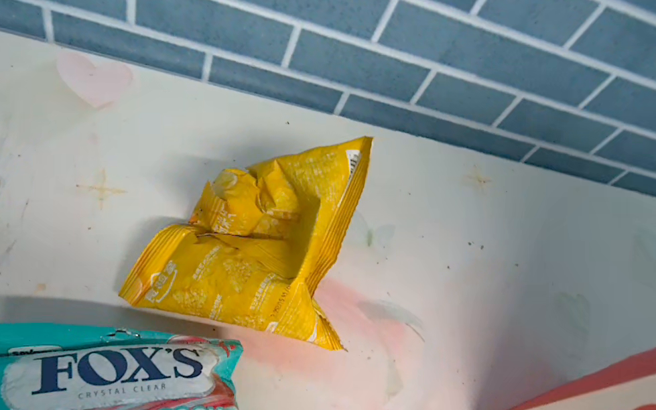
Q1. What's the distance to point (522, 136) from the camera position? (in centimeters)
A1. 49.1 cm.

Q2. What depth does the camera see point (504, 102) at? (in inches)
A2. 18.0 in.

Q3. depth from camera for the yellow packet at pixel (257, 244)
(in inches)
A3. 9.5 in.

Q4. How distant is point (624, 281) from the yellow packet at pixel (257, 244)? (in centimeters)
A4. 37.1 cm.

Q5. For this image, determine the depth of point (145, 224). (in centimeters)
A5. 27.7 cm.

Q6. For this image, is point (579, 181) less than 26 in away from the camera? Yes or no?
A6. Yes.

